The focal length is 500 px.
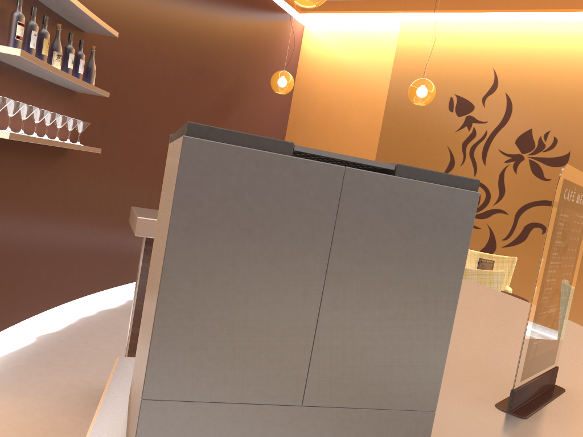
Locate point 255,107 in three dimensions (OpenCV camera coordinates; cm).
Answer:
(-50, -153, 698)

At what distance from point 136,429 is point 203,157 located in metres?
0.22

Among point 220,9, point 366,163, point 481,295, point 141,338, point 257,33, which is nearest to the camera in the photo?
point 366,163

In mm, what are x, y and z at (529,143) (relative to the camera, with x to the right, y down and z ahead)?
(2933, -922, 6215)

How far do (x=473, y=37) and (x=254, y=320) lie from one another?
23.0ft

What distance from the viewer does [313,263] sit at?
1.39ft

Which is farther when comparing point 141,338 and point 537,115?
point 537,115

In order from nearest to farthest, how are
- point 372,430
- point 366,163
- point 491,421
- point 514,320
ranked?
point 366,163 < point 372,430 < point 491,421 < point 514,320

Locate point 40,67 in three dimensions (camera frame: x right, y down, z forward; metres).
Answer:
(-1.41, -0.85, 2.84)

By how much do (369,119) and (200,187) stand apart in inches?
278

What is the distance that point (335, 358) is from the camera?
17.3 inches

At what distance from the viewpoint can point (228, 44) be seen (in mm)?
6130

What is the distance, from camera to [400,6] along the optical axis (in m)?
6.58

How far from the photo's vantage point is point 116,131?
4.48 meters

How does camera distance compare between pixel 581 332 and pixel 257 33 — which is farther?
pixel 257 33

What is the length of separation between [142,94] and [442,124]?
394 cm

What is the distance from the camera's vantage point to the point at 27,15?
3.02m

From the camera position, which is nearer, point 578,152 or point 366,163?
point 366,163

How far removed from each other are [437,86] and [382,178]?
6830 mm

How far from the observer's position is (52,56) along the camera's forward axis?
315 cm

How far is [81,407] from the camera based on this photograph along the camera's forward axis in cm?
276

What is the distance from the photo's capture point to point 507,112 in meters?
6.34

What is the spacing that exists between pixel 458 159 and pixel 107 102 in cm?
443
